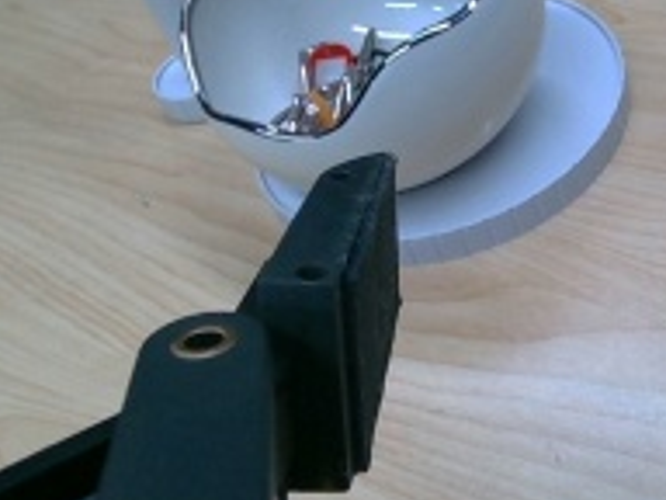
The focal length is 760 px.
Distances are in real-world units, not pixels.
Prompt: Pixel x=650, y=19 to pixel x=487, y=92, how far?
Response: 14.4 cm

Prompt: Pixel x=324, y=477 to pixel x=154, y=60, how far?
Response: 42.4 cm

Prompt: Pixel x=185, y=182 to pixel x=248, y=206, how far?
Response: 4.6 cm

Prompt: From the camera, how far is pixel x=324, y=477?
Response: 8.2 cm

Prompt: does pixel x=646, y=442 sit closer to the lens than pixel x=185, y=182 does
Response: yes

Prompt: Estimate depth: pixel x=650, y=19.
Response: 32.9 cm

